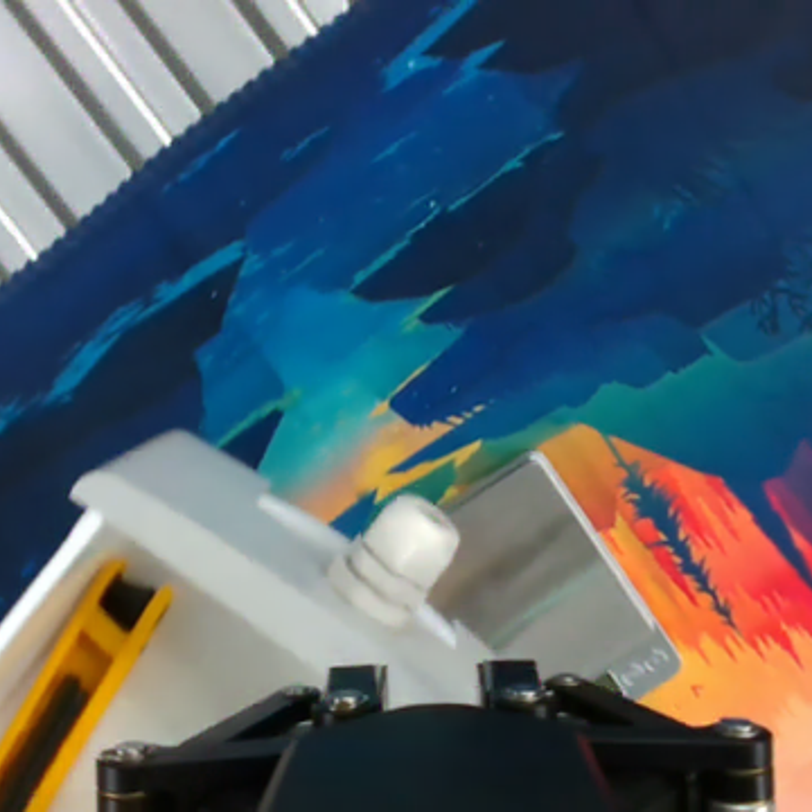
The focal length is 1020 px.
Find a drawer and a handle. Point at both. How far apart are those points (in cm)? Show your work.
Drawer: at (242, 553), depth ≈ 26.6 cm
Handle: at (402, 549), depth ≈ 28.2 cm
Gap in the image plane ≈ 4.1 cm
Depth gap = 28.2 - 26.6 = 1.6 cm
Total distance = √(gap in the image plane² + depth gap²) = √(4.1² + 1.6²) = 4.4 cm
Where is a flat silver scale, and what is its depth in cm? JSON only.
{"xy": [535, 583], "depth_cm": 43.2}
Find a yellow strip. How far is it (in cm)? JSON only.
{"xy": [73, 689], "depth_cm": 33.1}
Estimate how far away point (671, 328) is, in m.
0.425
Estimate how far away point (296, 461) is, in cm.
43.7
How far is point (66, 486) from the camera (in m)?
0.440
